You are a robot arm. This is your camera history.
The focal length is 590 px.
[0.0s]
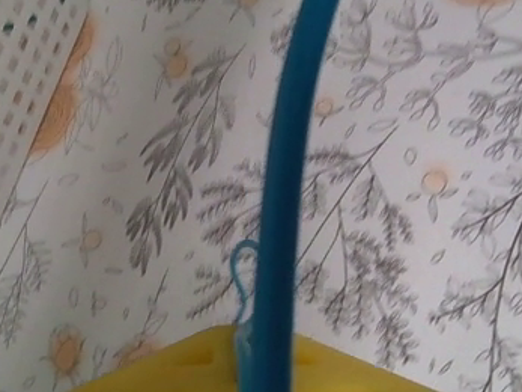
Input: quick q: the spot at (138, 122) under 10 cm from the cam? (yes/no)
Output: no
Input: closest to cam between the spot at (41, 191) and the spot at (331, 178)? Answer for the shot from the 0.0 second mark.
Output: the spot at (331, 178)
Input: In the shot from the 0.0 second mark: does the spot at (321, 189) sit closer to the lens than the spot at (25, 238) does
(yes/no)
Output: yes
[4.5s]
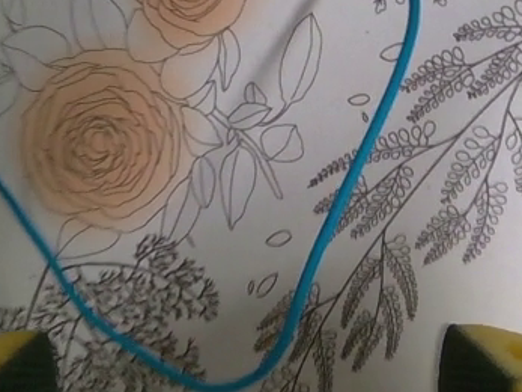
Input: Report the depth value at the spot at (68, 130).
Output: 13.4 cm
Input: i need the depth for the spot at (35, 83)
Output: 13.4 cm
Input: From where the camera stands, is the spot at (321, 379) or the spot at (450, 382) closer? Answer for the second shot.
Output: the spot at (450, 382)
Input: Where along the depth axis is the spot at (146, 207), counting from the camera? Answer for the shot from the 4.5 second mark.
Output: 13.2 cm
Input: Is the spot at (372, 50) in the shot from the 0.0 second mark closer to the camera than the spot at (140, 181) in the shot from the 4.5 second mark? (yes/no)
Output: no
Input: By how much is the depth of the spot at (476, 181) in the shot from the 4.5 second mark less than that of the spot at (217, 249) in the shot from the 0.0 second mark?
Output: 12.0 cm
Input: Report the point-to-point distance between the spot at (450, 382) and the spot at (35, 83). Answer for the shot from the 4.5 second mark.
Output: 10.7 cm
